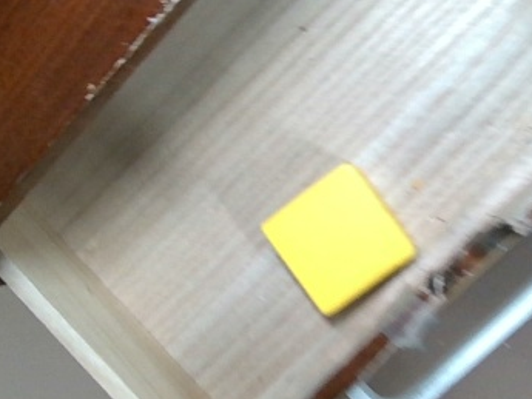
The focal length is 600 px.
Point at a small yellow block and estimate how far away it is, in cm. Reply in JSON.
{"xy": [338, 236], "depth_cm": 25.5}
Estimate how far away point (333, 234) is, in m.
0.256
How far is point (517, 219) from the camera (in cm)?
22.6
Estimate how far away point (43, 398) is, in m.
0.469
